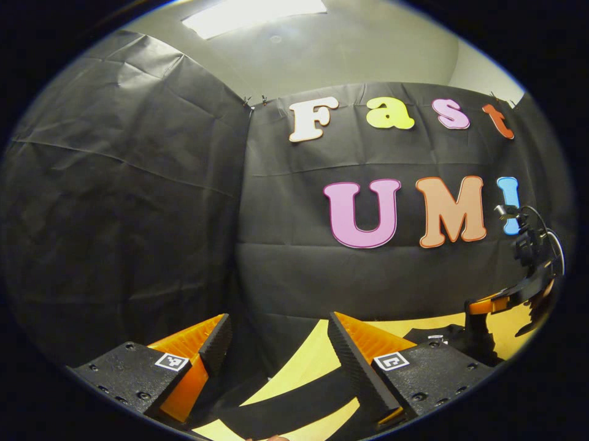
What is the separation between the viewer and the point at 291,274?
79.3 cm

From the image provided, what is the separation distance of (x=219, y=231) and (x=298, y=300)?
1.524 feet

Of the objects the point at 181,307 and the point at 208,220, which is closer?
the point at 181,307

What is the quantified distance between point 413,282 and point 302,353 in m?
0.506

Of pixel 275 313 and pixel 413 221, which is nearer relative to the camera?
pixel 413 221

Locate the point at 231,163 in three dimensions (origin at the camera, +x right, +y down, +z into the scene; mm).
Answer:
(-296, -309, 855)

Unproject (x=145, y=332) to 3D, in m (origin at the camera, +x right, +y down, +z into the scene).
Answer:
(-0.391, 0.343, 0.314)

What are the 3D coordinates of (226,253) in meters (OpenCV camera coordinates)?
(-0.287, 0.157, 0.771)

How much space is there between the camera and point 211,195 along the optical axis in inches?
27.58

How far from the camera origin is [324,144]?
85.3 centimetres

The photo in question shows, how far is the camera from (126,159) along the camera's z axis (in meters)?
0.332

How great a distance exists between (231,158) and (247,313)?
2.827 ft

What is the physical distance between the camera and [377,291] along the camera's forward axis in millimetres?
669

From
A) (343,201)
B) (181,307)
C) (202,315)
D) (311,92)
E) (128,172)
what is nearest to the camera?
(128,172)

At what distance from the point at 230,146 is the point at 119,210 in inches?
25.85

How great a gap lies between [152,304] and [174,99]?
759 millimetres

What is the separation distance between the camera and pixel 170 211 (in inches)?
19.56

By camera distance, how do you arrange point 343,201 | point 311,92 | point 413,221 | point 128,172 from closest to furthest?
point 128,172, point 413,221, point 343,201, point 311,92

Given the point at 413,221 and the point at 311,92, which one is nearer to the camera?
the point at 413,221

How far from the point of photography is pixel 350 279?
28.01 inches

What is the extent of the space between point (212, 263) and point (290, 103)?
108.7cm

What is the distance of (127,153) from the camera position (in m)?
0.334

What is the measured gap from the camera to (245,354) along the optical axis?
71.2cm
